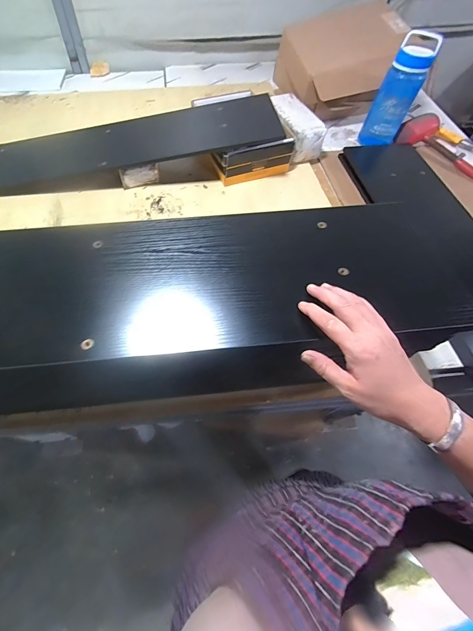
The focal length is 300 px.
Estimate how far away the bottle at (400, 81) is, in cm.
88.6
